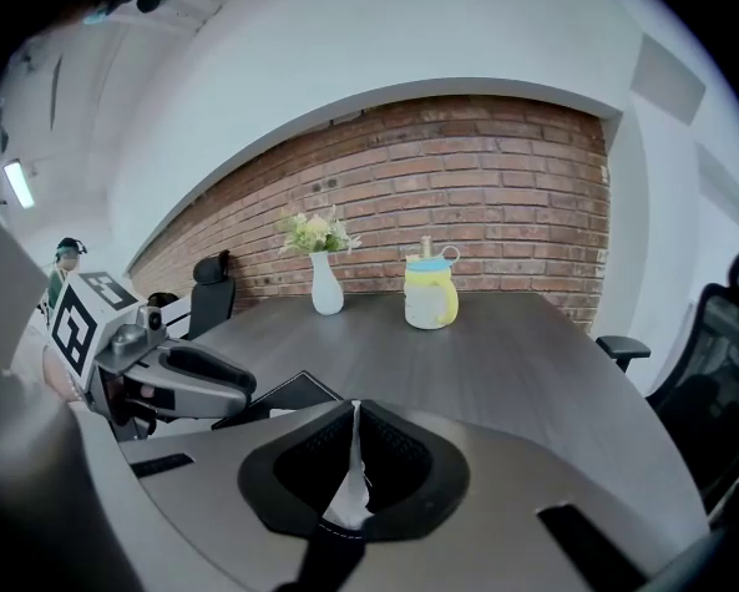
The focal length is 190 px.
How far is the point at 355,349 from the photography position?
1.317 feet

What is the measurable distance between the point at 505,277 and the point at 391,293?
1.381 feet

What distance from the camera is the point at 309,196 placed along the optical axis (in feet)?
2.243

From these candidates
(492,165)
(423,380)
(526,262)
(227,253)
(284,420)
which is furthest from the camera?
(227,253)

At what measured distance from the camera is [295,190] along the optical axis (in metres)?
0.686

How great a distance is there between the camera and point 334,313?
0.605 meters

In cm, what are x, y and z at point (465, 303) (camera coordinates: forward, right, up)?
(54.9, 29.8, -2.1)

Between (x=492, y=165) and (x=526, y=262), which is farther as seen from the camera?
(x=526, y=262)

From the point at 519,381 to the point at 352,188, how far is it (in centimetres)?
72.7

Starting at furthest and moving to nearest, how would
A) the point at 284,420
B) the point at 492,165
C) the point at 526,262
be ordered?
1. the point at 526,262
2. the point at 492,165
3. the point at 284,420

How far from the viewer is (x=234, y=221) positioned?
81.9cm

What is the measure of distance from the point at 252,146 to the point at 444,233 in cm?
79.1

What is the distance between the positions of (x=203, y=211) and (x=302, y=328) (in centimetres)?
105.0

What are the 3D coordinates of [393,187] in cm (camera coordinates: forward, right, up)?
(59.9, 8.2, 37.4)

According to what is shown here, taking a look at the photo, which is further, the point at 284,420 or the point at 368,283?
the point at 368,283

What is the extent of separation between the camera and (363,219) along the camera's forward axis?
2.183 feet

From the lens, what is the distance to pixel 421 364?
1.082 feet

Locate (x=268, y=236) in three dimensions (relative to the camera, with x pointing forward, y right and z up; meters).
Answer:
(0.795, -0.468, 0.283)

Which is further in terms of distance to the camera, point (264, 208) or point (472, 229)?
point (264, 208)

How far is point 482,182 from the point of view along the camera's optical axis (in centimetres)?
51.2

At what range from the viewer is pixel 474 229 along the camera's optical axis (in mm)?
572

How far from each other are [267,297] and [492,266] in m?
1.036

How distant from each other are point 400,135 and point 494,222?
42.7 cm
